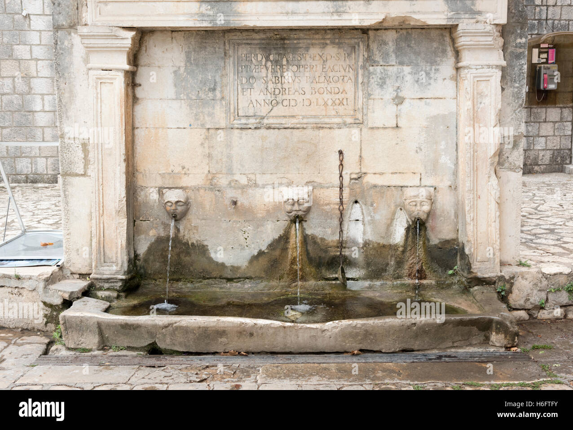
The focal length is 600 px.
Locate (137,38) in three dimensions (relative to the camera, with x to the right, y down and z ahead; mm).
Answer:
(-1356, -1599, 5426)

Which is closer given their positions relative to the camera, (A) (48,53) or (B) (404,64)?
(B) (404,64)

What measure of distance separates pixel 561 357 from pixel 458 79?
2.56 meters

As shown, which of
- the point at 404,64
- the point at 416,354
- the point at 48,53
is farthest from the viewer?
the point at 48,53

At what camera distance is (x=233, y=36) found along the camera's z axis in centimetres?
556

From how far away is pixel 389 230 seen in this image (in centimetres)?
574

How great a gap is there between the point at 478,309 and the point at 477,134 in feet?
5.11

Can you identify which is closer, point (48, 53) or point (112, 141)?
point (112, 141)

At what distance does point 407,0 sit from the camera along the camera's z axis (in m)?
5.18

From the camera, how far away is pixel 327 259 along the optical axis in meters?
5.80

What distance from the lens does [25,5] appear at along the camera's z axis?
12047mm

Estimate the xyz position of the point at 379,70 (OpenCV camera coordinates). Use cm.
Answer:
(87, -135, 556)

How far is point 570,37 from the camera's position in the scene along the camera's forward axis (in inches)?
509

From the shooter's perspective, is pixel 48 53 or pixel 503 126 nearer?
pixel 503 126

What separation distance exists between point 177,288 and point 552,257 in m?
3.87

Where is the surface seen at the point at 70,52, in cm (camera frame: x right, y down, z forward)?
(-193, -145, 534)

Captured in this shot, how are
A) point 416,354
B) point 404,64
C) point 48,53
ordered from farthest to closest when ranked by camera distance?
point 48,53
point 404,64
point 416,354

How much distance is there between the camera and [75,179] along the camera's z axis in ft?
18.0

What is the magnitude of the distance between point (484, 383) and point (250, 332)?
1743 mm

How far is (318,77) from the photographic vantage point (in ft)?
18.4

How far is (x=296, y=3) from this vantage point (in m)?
5.18

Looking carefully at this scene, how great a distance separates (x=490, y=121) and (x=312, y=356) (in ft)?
8.60

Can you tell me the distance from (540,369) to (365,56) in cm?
308
